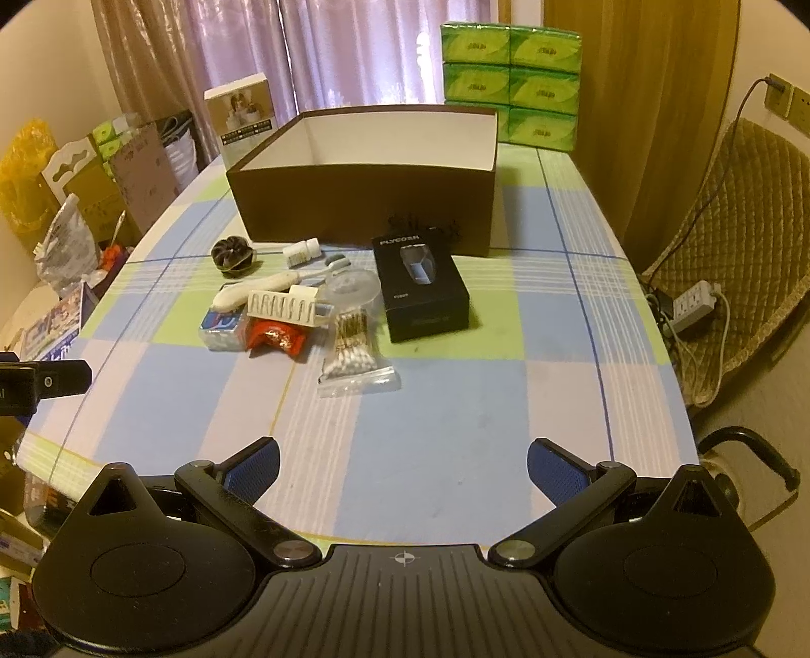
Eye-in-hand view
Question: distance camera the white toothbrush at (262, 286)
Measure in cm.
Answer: around 39.2 centimeters

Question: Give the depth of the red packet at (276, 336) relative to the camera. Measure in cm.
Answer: around 35.9 centimeters

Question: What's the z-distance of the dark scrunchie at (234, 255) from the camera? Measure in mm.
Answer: around 451 millimeters

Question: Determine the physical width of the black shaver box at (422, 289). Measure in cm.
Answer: around 7.9 centimeters

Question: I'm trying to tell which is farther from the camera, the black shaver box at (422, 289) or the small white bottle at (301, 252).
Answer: the small white bottle

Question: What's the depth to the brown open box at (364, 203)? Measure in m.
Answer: around 0.424 meters

